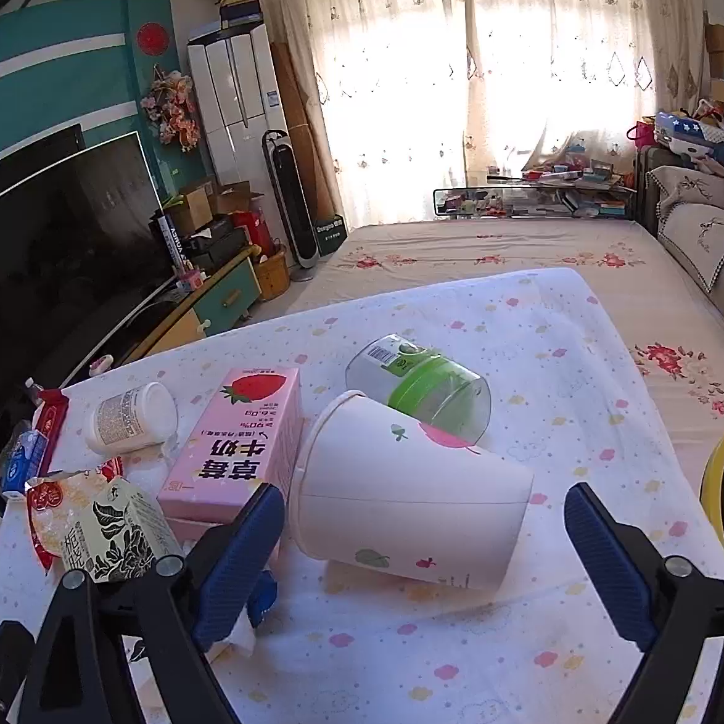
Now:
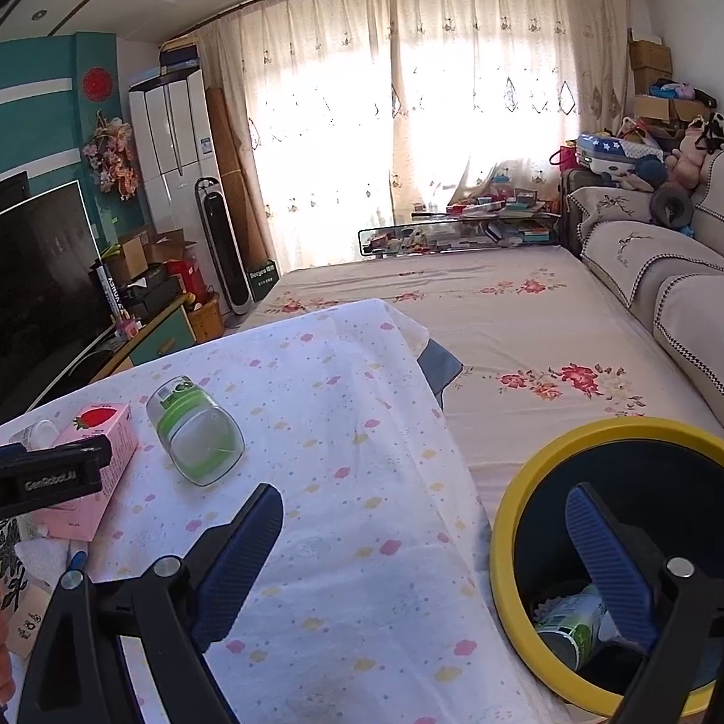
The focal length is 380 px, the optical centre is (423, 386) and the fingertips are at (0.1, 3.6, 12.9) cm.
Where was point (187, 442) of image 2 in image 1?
[448, 417]
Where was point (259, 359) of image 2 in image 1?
[462, 321]
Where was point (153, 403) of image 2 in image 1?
[361, 367]
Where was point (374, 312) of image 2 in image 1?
[576, 283]
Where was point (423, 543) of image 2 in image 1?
[704, 524]
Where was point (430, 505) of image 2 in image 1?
[693, 487]
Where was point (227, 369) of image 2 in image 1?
[421, 329]
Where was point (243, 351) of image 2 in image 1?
[439, 310]
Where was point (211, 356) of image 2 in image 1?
[396, 312]
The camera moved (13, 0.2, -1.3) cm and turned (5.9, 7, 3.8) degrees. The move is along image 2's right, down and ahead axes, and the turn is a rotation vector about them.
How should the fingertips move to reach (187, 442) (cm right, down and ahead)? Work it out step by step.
Match in image 1: (448, 417)
Lens distortion: too large to triangulate
Depth by eye ≈ 19.4 cm
Right of the camera ≈ -14.1 cm
Down from the camera ≈ 3.3 cm
From the fingertips = (right, down, depth) - fingertips = (-14.1, 3.3, 19.4) - (0.1, 3.6, 12.9) = (-14.2, -0.3, 6.5) cm
Would closing now pinch that exact spot? no
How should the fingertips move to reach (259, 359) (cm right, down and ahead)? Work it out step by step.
Match in image 1: (462, 321)
Lens distortion: too large to triangulate
Depth by eye ≈ 29.9 cm
Right of the camera ≈ -13.8 cm
Down from the camera ≈ -2.3 cm
From the fingertips = (right, down, depth) - fingertips = (-13.8, -2.3, 29.9) - (0.1, 3.6, 12.9) = (-13.9, -5.9, 17.0) cm
Would closing now pinch that exact spot? no
